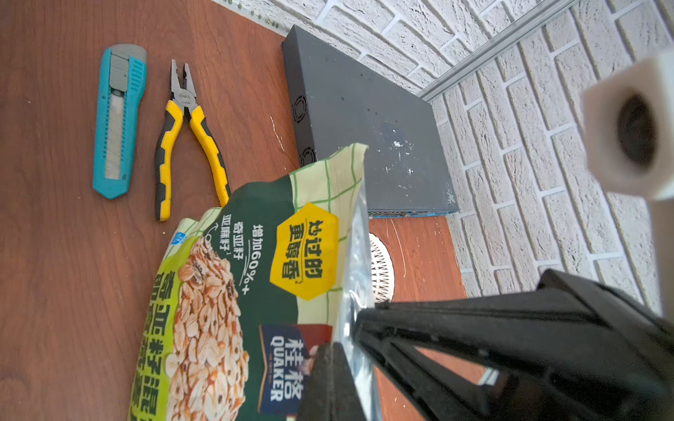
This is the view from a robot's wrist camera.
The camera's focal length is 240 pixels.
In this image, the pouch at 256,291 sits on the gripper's left.
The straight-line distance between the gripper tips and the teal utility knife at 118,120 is 11.2 in.
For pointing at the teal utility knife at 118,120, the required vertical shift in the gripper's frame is up.
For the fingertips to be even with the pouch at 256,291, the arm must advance 1.6 in.
